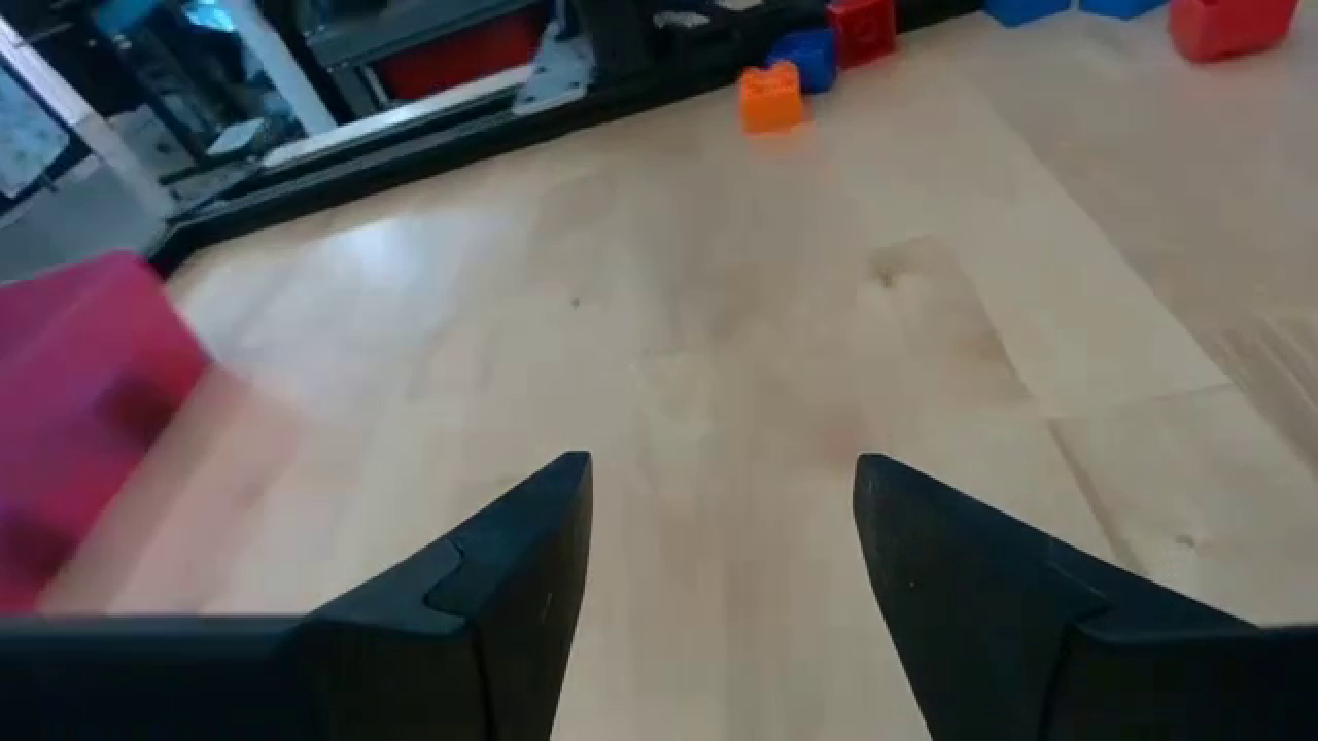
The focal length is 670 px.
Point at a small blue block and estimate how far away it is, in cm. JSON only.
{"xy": [808, 48], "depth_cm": 36.5}
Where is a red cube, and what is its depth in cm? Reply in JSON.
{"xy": [1205, 40], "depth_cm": 27.2}
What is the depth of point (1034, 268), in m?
0.227
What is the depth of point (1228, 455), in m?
0.163
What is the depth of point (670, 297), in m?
0.279
